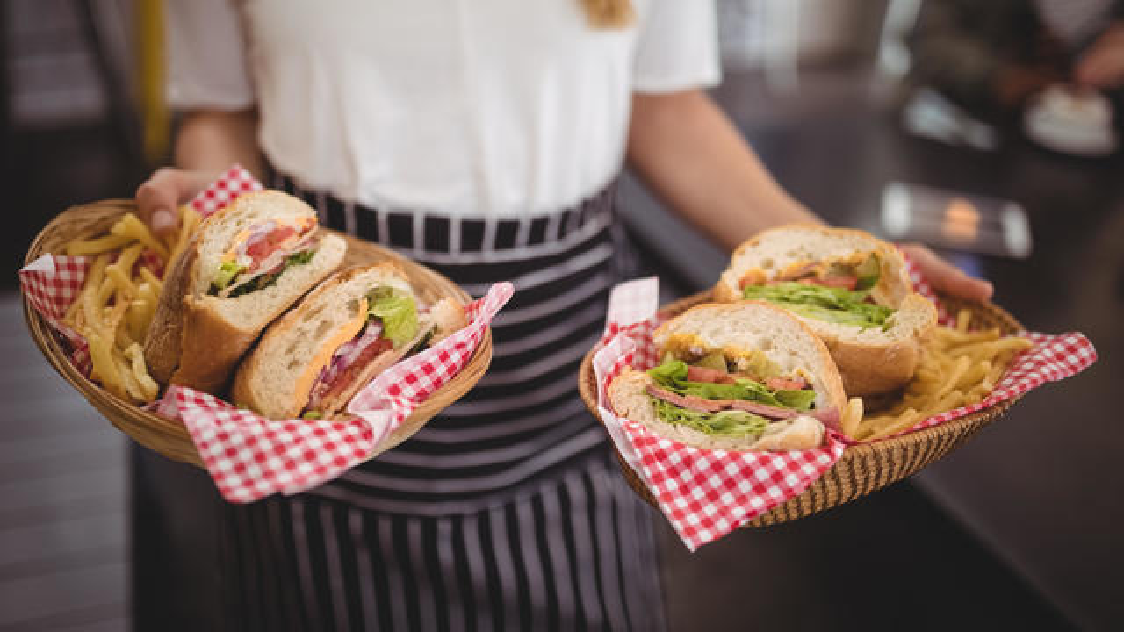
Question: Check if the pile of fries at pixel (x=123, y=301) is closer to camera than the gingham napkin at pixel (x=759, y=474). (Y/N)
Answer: N.

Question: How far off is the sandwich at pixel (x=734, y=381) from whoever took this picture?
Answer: Around 63 cm.

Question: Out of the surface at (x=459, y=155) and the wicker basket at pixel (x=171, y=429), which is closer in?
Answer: The wicker basket at pixel (x=171, y=429).

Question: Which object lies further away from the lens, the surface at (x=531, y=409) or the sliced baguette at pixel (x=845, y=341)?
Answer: The surface at (x=531, y=409).

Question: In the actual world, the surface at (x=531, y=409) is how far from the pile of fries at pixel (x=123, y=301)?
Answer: Around 28 cm.

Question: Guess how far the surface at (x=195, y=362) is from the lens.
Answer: Around 63 cm.

